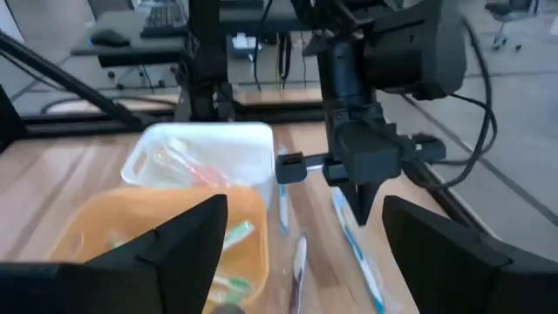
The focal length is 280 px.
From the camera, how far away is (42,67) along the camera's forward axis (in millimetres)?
476

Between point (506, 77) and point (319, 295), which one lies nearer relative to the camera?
point (319, 295)

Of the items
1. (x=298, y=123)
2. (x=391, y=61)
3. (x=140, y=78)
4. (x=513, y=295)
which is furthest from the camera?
(x=140, y=78)

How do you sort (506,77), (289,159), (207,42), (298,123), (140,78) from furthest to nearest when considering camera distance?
1. (506,77)
2. (140,78)
3. (298,123)
4. (207,42)
5. (289,159)

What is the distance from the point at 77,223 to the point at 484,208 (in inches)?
80.20

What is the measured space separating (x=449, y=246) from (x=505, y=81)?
415.3 cm

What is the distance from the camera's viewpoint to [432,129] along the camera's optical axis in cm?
235.8

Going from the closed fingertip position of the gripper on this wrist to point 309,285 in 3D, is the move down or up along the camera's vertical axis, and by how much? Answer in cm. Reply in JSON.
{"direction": "down", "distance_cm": 12.9}

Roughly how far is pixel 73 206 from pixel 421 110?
2.808 metres

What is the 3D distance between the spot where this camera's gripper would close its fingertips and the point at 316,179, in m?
0.374

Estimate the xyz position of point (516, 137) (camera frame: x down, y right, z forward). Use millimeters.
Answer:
(-175, 1977, 2333)

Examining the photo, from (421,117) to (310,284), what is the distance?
2575 millimetres

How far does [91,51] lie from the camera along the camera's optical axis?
2.598 feet

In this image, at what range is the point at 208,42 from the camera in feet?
1.598

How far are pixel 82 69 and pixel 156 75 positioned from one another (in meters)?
0.815

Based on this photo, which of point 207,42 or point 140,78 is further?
point 140,78

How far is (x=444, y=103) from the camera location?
9.020 feet

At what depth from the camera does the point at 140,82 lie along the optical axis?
2.768m

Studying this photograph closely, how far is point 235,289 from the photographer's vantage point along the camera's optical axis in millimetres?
306

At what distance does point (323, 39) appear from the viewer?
0.277m

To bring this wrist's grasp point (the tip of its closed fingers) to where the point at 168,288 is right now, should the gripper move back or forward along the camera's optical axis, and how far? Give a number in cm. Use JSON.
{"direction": "back", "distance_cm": 4.6}

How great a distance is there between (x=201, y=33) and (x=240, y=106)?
185 millimetres

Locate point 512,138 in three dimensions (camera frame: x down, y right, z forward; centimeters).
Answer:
(-16.7, 192.9, 231.9)

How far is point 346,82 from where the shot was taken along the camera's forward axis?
0.273 metres

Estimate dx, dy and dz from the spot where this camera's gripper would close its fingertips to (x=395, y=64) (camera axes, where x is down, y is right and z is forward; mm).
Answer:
(-94, 83, 118)

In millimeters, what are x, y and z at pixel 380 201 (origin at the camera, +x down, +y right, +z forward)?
(67, 160, 443)

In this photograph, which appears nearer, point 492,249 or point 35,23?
point 492,249
